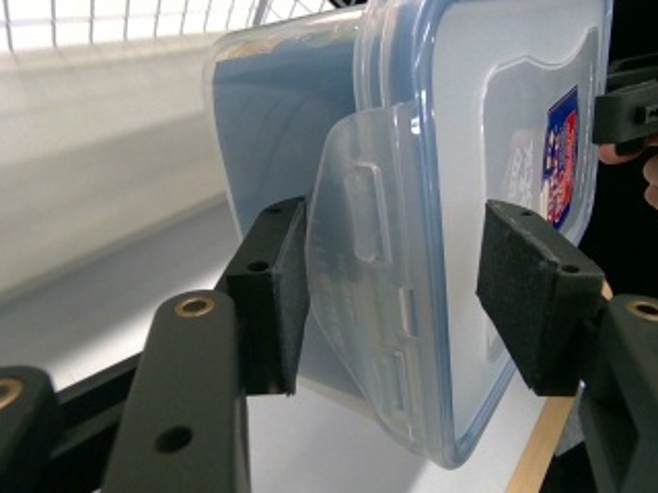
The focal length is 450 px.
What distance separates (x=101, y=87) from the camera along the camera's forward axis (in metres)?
0.313

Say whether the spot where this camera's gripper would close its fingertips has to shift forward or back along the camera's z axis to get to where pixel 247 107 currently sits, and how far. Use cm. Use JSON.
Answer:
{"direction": "forward", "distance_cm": 2.2}

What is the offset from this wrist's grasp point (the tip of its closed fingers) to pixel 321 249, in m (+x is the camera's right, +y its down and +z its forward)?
(-0.021, -0.001, 0.018)

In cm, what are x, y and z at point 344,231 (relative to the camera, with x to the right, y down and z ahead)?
(0.4, -0.4, 11.6)

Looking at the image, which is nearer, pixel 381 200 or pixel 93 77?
pixel 381 200

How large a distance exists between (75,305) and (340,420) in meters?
0.156

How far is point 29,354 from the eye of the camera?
8.61 inches

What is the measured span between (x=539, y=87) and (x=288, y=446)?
213 mm

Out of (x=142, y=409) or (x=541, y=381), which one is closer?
(x=142, y=409)

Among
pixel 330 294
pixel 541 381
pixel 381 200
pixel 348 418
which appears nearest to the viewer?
pixel 541 381

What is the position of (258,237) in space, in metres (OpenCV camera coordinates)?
(-0.015, -0.002, 0.095)

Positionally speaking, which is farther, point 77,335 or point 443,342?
point 77,335

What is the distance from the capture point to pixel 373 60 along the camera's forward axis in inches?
3.72

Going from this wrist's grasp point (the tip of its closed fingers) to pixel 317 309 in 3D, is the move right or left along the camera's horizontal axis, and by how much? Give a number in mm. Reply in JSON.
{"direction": "left", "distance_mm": 23}

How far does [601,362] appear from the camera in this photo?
7.1cm

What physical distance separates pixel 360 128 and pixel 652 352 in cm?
7.0

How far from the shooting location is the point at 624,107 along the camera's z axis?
0.630 feet

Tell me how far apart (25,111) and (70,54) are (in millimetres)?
66

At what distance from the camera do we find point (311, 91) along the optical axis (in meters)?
0.110

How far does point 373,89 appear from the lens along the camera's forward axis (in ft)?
0.316

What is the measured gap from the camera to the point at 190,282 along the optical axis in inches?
10.79

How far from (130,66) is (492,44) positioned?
0.292 metres

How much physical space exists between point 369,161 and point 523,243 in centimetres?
3.8

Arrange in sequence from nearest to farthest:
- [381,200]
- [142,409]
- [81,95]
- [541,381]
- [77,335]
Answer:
[142,409] < [541,381] < [381,200] < [77,335] < [81,95]

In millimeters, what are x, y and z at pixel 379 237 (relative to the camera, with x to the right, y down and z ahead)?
(12, -2, 109)

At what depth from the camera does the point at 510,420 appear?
31.7 cm

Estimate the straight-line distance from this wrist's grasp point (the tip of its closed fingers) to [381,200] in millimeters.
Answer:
16
